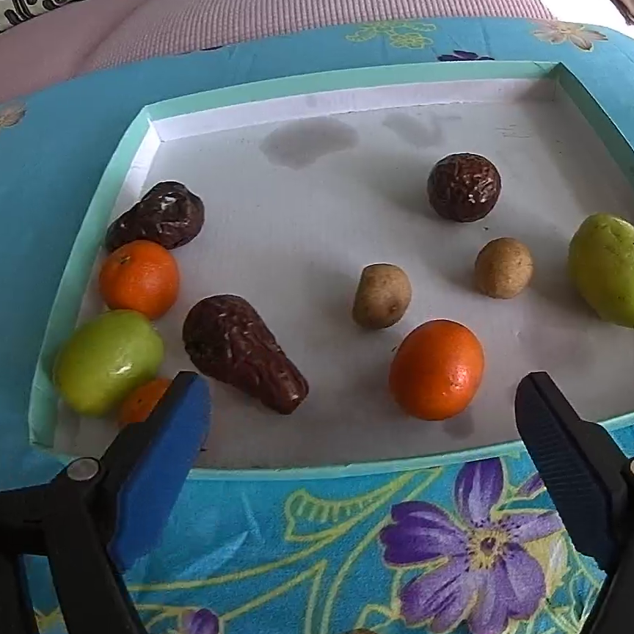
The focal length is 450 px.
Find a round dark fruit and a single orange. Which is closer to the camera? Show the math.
Round dark fruit: pixel (463, 186), depth: about 20.0 cm
Single orange: pixel (437, 370), depth: about 14.4 cm
Depths: 14.4 < 20.0
Answer: single orange
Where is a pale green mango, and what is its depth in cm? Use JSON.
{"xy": [616, 268], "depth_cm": 15.9}
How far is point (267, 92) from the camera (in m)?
0.279
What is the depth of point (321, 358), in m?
0.183
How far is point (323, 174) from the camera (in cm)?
25.3
